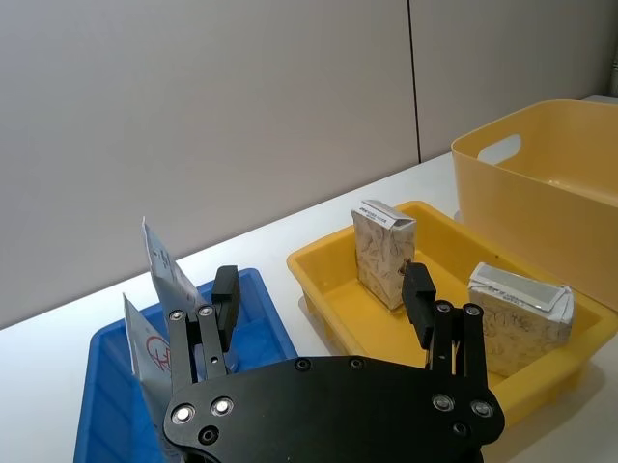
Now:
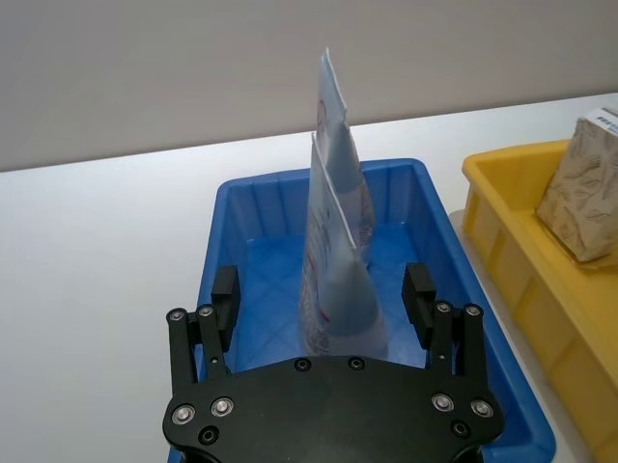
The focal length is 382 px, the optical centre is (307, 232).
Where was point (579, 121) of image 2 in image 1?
[352, 212]
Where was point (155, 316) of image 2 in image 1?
out of view
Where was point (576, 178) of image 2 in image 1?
[367, 251]
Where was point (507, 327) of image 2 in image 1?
hidden
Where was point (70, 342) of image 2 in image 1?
out of view
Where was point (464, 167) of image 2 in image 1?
[288, 264]
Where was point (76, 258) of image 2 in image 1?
out of view
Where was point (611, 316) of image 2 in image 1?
[418, 345]
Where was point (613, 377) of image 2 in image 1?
hidden
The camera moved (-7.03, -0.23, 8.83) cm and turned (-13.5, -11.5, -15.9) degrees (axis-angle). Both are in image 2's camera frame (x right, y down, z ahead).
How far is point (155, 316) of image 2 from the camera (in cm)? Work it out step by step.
Same point in image 1: out of view, so can't triangulate
Estimated depth ≈ 34.4 cm
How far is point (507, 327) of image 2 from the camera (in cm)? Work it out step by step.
Same point in image 1: hidden, so can't triangulate
Estimated depth ≈ 30.2 cm
